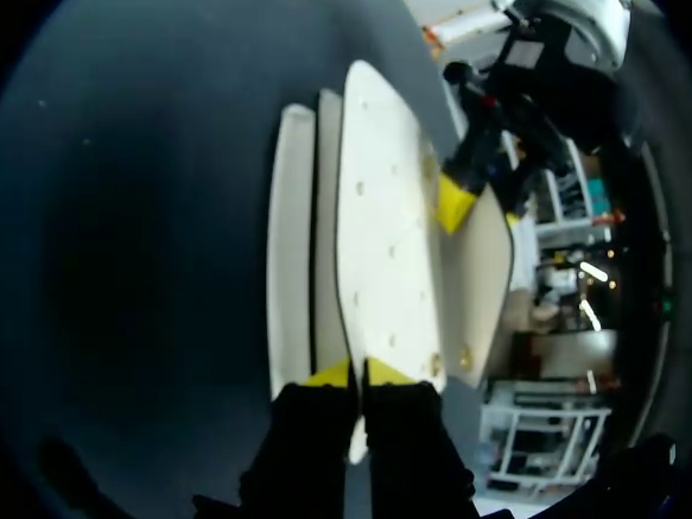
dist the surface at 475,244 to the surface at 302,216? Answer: As the crow flies, the surface at 475,244 to the surface at 302,216 is 12.5 cm.
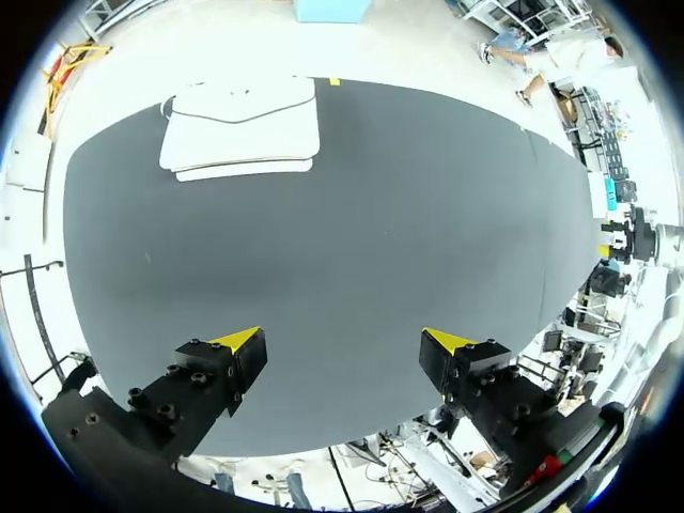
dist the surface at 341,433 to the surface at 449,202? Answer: As the crow flies, the surface at 341,433 to the surface at 449,202 is 49.7 cm.
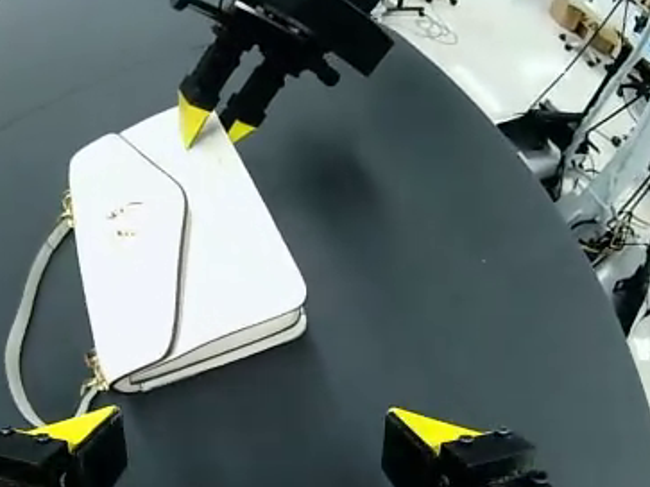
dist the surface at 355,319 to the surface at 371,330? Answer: As the crow flies, the surface at 355,319 to the surface at 371,330 is 1.5 cm.
